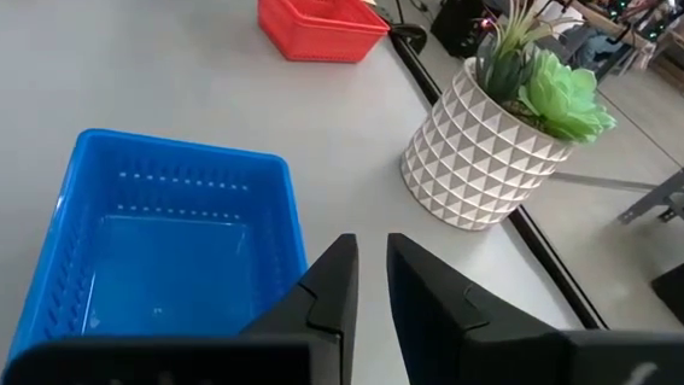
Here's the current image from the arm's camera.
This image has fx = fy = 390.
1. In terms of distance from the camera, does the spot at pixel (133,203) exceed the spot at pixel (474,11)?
no
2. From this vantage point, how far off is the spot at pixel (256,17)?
roughly 51.7 cm
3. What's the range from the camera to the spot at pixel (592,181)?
roughly 245.4 cm
